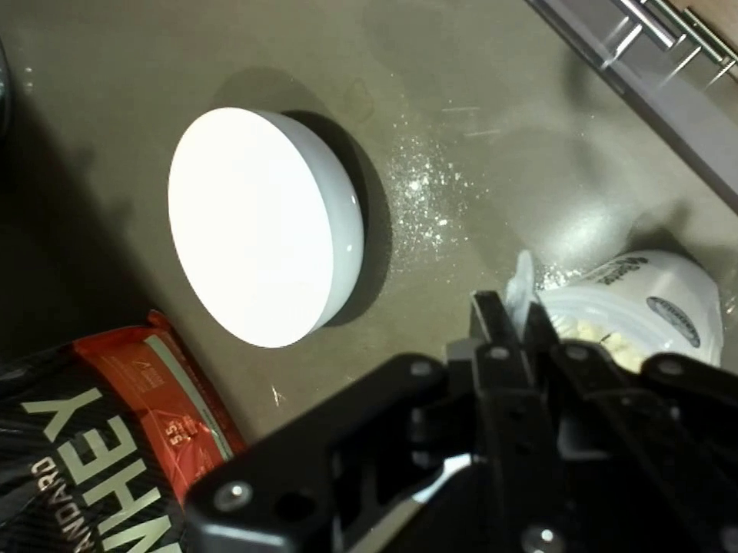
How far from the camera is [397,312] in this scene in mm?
413

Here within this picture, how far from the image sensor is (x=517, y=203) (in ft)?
1.088

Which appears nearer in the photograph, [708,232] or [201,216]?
[708,232]

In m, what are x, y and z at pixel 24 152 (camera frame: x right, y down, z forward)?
(-0.421, -0.152, 0.723)

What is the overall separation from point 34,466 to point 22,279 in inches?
13.69

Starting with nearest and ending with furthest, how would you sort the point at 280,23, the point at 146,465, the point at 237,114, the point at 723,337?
1. the point at 723,337
2. the point at 237,114
3. the point at 280,23
4. the point at 146,465

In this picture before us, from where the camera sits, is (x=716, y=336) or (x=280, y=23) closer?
(x=716, y=336)

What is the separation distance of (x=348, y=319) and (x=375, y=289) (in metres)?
0.041

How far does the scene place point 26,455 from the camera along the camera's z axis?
18.15 inches

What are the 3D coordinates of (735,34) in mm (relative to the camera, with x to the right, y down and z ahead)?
(655, -434, 967)

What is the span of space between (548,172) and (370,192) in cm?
13.2

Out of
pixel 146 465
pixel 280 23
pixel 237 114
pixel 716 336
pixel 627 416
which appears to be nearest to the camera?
pixel 627 416

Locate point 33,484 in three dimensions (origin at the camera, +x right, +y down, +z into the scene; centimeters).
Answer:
(-25.9, 16.1, 45.6)

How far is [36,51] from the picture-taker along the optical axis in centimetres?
64.0

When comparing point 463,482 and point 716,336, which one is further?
point 716,336

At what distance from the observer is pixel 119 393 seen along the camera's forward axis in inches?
20.68

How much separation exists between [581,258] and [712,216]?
2.76 inches

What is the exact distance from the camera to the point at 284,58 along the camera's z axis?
1.373ft

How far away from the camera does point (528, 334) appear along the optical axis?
142 millimetres

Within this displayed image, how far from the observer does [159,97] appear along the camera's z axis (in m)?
0.524

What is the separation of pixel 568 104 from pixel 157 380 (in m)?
0.444

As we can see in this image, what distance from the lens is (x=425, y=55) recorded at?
0.345 m

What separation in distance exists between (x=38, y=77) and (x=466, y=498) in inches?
28.70
